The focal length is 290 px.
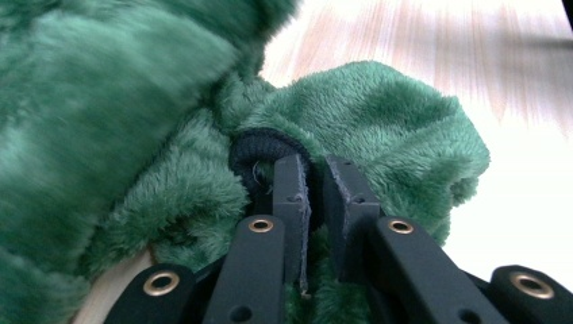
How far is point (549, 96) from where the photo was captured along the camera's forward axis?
7.29 inches

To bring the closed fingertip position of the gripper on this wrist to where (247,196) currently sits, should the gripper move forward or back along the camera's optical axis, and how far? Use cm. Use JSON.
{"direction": "back", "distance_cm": 1.9}

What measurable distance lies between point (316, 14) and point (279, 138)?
0.142 m

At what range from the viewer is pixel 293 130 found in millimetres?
99

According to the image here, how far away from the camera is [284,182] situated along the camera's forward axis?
8.4cm

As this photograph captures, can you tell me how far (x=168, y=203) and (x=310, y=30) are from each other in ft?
0.498

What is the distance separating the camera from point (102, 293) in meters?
0.088

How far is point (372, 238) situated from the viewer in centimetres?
7.1

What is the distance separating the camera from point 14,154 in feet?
0.221

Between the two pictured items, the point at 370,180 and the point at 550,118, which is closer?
the point at 370,180

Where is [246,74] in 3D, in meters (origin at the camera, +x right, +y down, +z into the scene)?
(-0.016, -0.035, 0.119)

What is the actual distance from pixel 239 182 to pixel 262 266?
41 millimetres

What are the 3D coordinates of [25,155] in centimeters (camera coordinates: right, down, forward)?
(-6.1, -0.1, 6.8)

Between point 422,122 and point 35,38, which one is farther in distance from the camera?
point 422,122

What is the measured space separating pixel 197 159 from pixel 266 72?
90mm

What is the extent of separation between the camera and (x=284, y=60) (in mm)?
174

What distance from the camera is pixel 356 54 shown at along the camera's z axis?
185 mm

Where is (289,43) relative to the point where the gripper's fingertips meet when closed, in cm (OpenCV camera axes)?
(-0.8, -8.1, 6.9)

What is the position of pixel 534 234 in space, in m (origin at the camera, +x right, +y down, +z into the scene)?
(0.115, 0.033, 0.135)

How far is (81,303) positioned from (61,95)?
58 millimetres

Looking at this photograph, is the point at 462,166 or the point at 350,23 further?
the point at 350,23

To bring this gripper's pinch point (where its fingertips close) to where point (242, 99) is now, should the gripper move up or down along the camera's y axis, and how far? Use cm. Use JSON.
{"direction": "up", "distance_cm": 3.2}

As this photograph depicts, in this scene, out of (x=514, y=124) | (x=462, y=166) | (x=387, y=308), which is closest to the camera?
(x=387, y=308)

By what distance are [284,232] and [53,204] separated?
0.188ft

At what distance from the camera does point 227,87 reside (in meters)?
0.112

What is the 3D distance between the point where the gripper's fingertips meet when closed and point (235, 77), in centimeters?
5.0

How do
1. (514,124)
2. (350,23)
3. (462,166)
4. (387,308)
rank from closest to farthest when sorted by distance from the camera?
1. (387,308)
2. (462,166)
3. (514,124)
4. (350,23)
